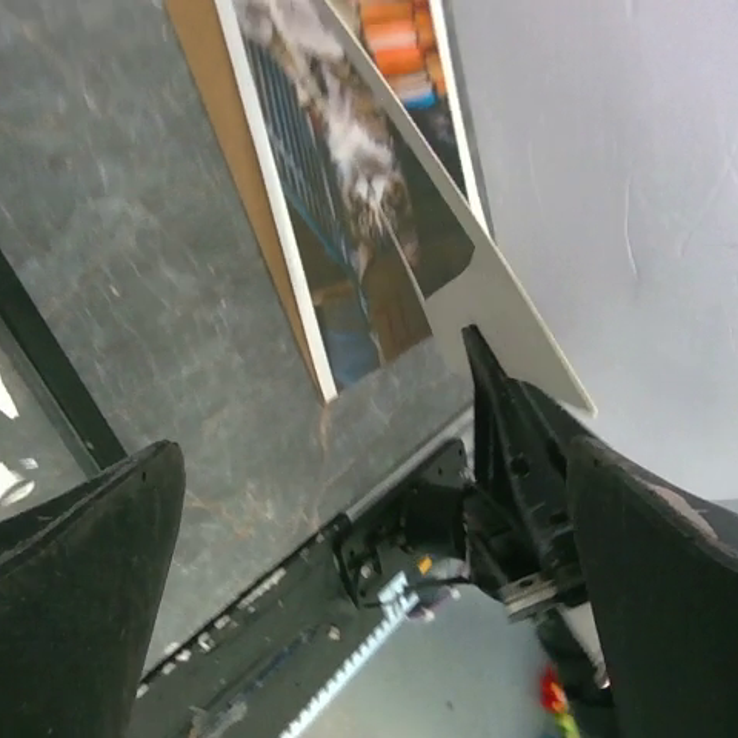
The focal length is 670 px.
- The gripper must shift which way to line up with the brown backing at (205, 53), left or right?
[A] right [B] left
- B
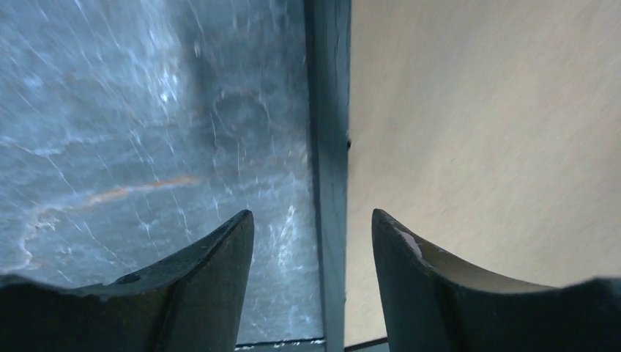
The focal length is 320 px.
- The gripper must shift which way to line up with the plain tan backing board at (485, 103), left or right?
[A] left [B] right
- B
